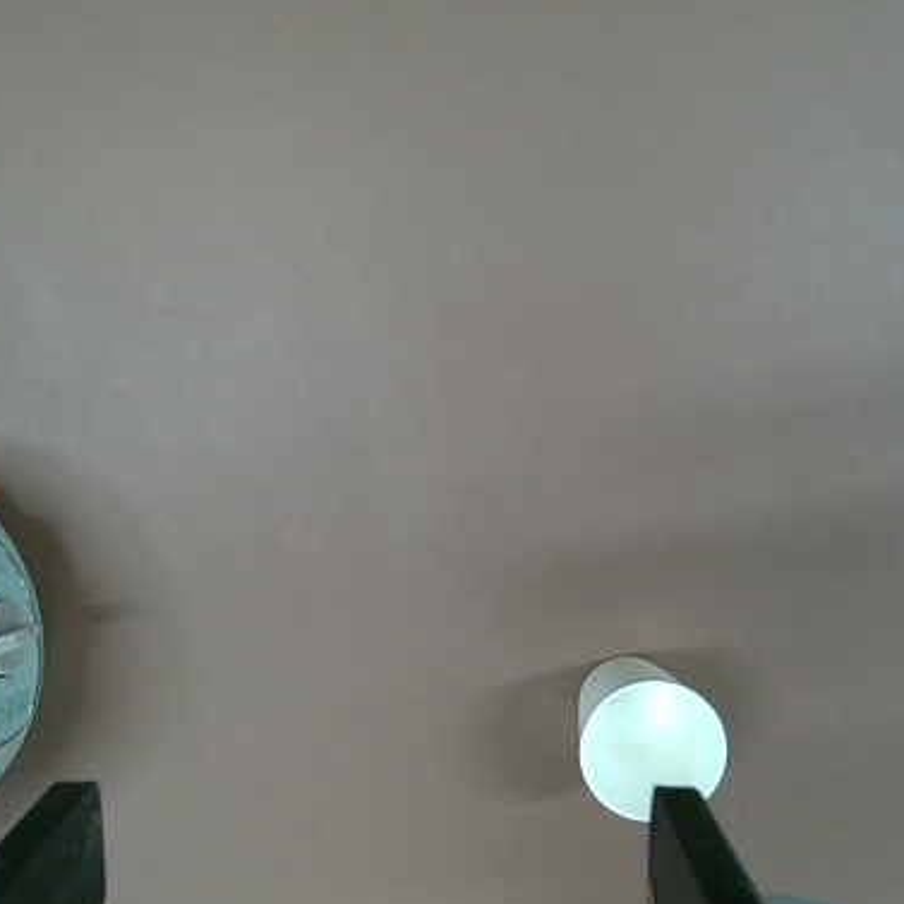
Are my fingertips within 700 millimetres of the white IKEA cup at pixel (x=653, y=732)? yes
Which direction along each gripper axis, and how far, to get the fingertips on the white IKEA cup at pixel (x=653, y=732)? right by 125 millimetres, down by 96 millimetres and forward by 316 millimetres
